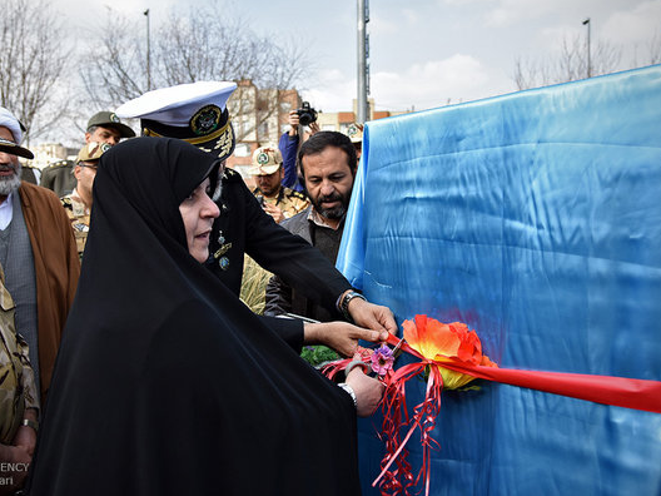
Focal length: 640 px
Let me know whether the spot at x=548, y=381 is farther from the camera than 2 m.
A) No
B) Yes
A
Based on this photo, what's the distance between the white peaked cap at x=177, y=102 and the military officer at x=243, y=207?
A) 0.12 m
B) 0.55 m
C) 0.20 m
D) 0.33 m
D
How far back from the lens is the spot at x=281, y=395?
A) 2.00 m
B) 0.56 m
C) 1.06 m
C
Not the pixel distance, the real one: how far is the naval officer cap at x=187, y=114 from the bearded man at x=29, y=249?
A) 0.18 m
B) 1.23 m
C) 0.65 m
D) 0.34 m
C
